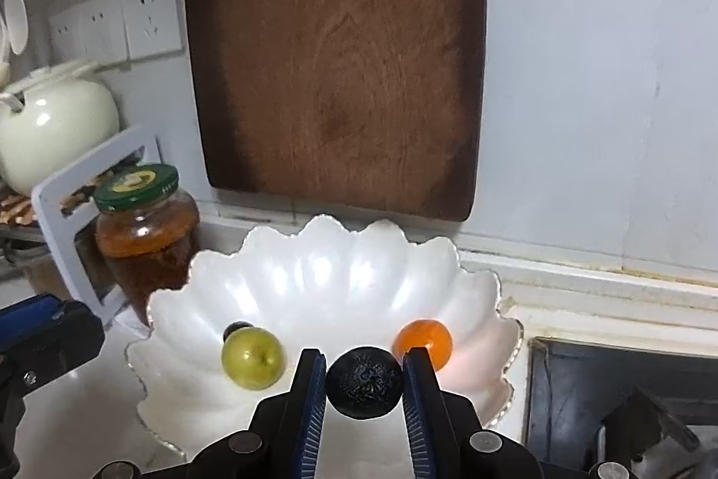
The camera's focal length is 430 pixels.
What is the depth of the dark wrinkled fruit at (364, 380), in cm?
12.4
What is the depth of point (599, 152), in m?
0.314
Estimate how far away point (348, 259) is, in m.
0.410
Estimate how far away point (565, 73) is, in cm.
29.2
